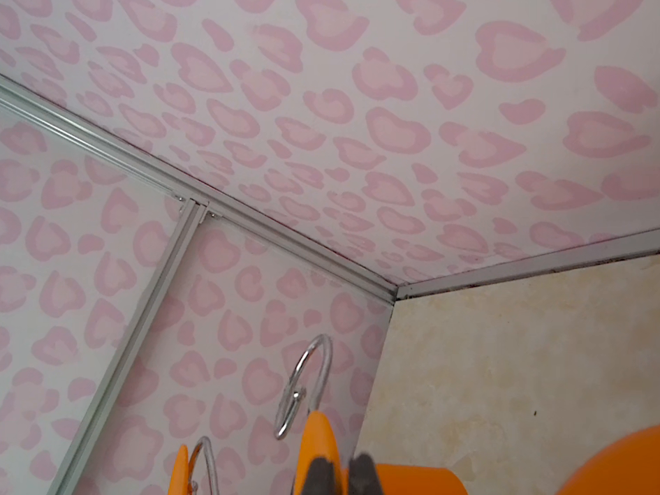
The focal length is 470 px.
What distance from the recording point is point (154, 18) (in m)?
0.476

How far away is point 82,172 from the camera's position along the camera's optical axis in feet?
2.481

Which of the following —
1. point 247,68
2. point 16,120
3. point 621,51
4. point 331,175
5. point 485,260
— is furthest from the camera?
point 16,120

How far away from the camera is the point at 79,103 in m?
0.702

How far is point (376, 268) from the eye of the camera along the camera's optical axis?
878 mm

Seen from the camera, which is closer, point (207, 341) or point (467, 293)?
point (467, 293)

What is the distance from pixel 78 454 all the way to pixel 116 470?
0.212 ft

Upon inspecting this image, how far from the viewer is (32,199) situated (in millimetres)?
724

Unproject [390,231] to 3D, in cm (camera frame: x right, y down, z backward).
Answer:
(9.2, -2.4, -71.2)

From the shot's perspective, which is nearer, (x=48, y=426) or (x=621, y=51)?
(x=621, y=51)

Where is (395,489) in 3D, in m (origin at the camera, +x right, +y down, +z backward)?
(0.043, 0.146, -0.314)

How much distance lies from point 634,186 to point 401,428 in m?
0.438

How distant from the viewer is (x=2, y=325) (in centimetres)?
68.9

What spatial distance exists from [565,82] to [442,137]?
0.436 ft

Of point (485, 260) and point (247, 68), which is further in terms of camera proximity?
point (485, 260)

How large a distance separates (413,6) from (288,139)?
0.270 metres

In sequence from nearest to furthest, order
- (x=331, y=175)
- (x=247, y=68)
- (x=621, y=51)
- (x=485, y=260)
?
(x=621, y=51)
(x=247, y=68)
(x=331, y=175)
(x=485, y=260)

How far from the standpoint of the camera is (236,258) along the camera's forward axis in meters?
0.837

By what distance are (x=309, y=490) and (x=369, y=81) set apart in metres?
0.405

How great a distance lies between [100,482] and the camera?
71.1 cm

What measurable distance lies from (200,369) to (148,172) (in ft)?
1.041

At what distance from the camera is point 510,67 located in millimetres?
364

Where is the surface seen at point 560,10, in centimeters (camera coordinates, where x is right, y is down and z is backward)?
(15.7, -15.2, -30.9)
